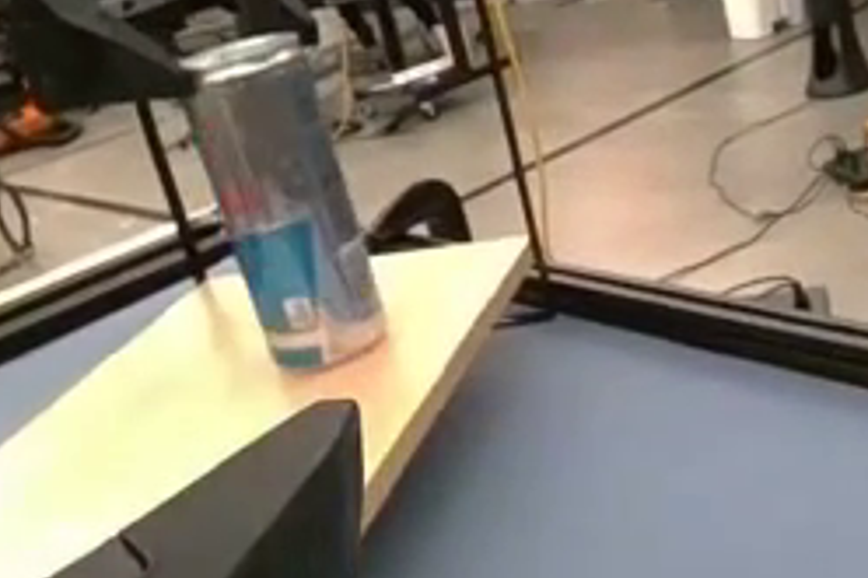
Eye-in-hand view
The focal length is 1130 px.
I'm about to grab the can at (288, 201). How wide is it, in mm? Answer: Roughly 50 millimeters.
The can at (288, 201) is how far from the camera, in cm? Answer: Roughly 45 centimeters.
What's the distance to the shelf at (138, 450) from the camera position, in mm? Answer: Roughly 457 millimeters.
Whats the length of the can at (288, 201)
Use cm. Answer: Roughly 14 centimeters.
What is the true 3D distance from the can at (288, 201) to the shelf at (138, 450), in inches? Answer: Roughly 5 inches.
